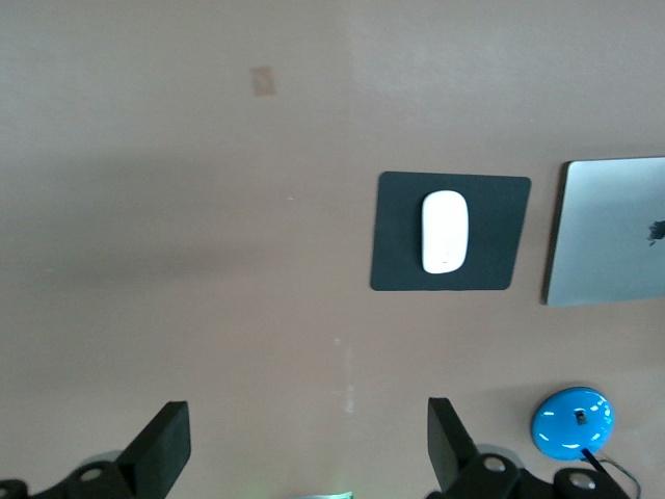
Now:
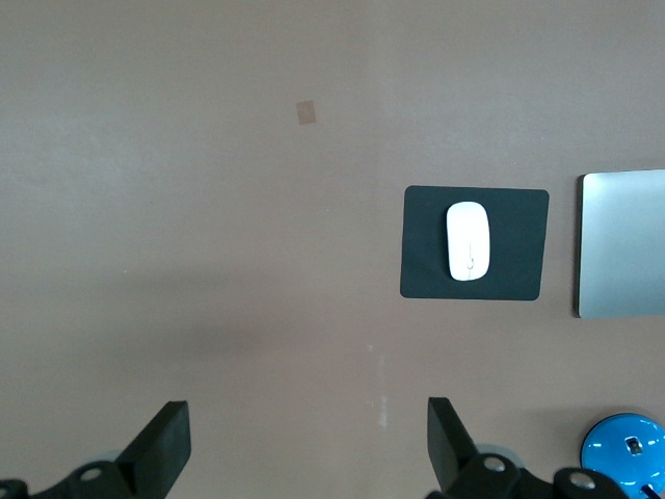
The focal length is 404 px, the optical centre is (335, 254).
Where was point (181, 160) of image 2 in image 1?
[107, 139]
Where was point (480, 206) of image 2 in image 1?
[459, 195]
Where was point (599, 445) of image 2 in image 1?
[549, 414]
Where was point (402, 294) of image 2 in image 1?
[372, 288]
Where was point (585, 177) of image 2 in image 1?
[570, 165]
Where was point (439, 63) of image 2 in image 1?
[423, 25]
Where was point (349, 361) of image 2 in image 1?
[315, 354]
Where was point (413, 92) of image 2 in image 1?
[391, 60]
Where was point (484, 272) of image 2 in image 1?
[459, 265]
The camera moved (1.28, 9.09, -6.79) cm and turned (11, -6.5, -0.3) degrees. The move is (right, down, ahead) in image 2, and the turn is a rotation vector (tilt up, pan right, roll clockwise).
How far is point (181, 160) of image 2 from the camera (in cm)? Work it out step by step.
Match in image 1: (107, 139)
Lens distortion: small
Without the rotation = (107, 139) rotated by (-11, 6.5, 0.3) degrees = (171, 222)
Disparity in y = 222 - 160 = 62 px
Pixels from centre = 222 - 254 = -32 px
Depth = (focal length × move down - pixels from centre × move ahead) / disparity = (404 × 9.09 - (-32) × (-6.79)) / 62 = (3672.36 - 217.28) / 62 = 3455.08 / 62 = 55.7 cm
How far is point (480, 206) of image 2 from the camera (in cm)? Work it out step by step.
Match in image 1: (459, 195)
Lens distortion: small
Without the rotation = (459, 195) rotated by (-11, 6.5, 0.3) degrees = (510, 273)
Disparity in y = 273 - 206 = 67 px
Pixels from centre = 273 - 254 = 19 px
Depth = (focal length × move down - pixels from centre × move ahead) / disparity = (404 × 9.09 - 19 × (-6.79)) / 67 = (3672.36 - (-129.01)) / 67 = 3801.37 / 67 = 56.7 cm
